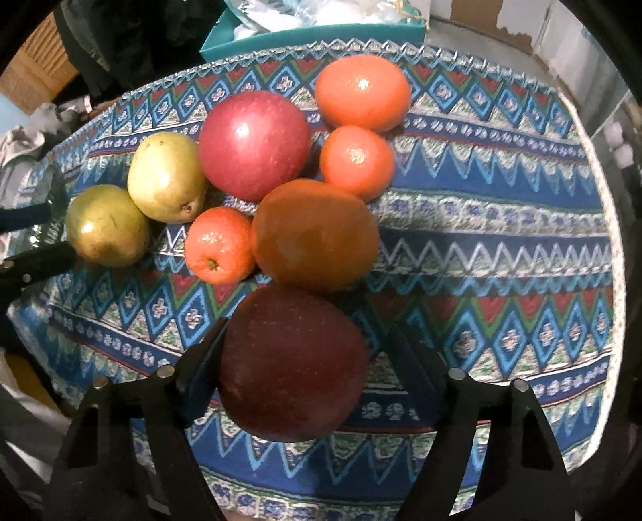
lens-to-pixel x=346, y=366 distance (m) = 0.082
lens-to-pixel x=402, y=361 distance (m) = 0.086
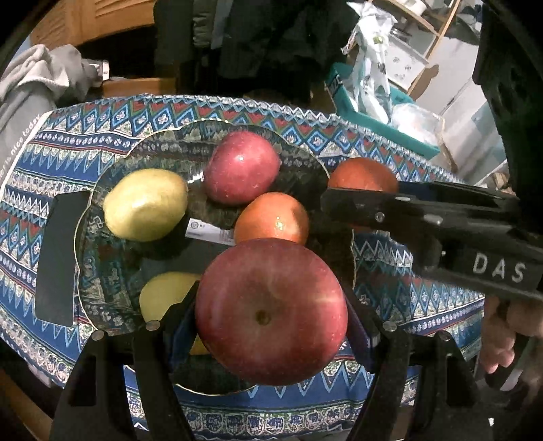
lens-to-pixel x=368, y=378 distance (m) = 0.145
lens-to-pixel x=334, y=215 distance (m) = 0.107
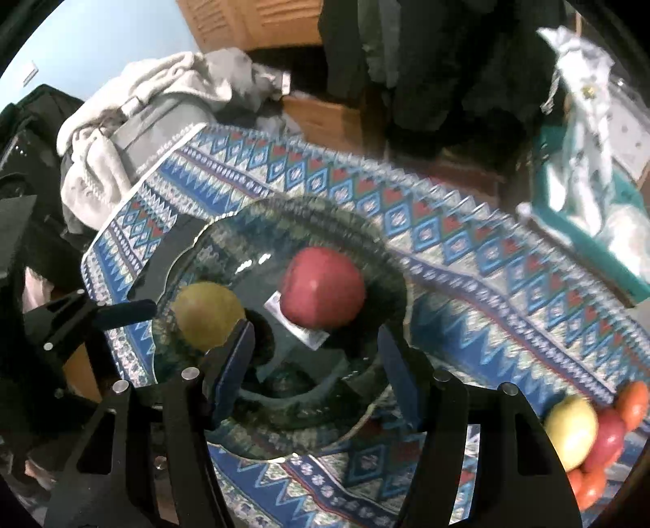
lens-to-pixel x=485, y=103 distance (m) = 0.316
lens-to-pixel x=394, y=136 distance (m) = 0.663
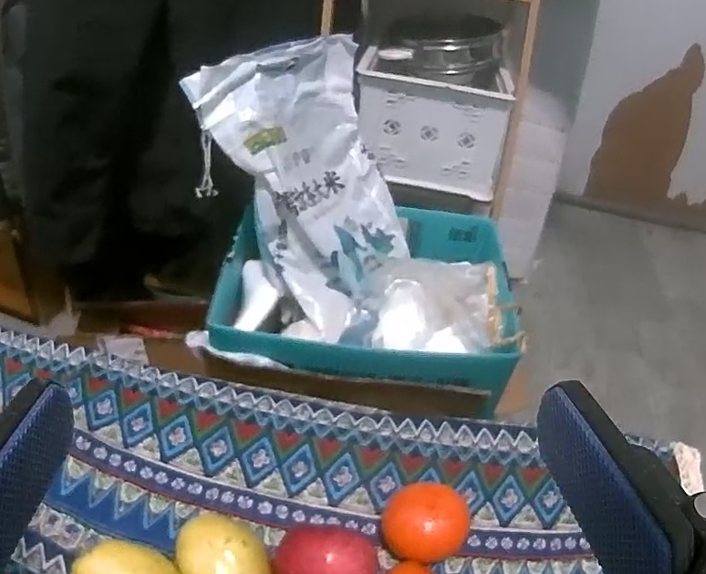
lens-to-pixel x=90, y=211 distance (m) = 0.676
lens-to-pixel x=364, y=110 distance (m) = 0.760
